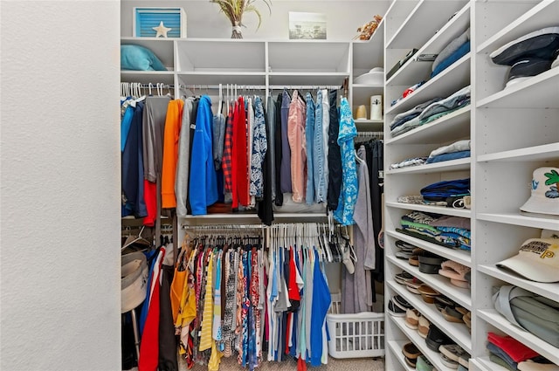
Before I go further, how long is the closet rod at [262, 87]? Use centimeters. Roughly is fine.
Somewhere around 128 centimeters.
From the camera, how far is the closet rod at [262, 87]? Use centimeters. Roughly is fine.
It's roughly 230 centimeters from the lens.
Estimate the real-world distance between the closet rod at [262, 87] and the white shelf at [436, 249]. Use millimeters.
~1584 millimeters
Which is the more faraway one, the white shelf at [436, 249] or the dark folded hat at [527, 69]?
I think the white shelf.
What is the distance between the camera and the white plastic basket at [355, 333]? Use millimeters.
Somewhere near 2202 millimeters.
